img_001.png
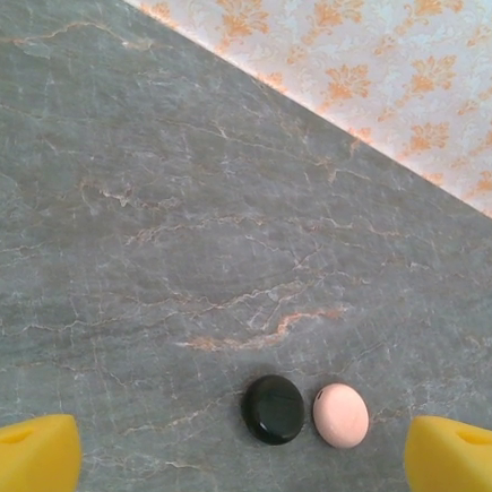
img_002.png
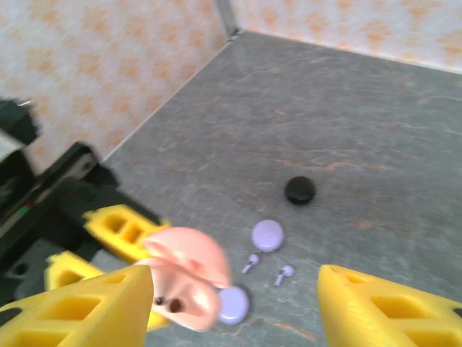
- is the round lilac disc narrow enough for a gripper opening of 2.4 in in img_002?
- Yep
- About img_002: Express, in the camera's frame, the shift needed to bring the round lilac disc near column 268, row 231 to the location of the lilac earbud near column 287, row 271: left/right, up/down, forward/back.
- 0.9 in to the right, then 1.9 in down, then 1.2 in back
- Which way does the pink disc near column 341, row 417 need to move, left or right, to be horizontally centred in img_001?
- Left
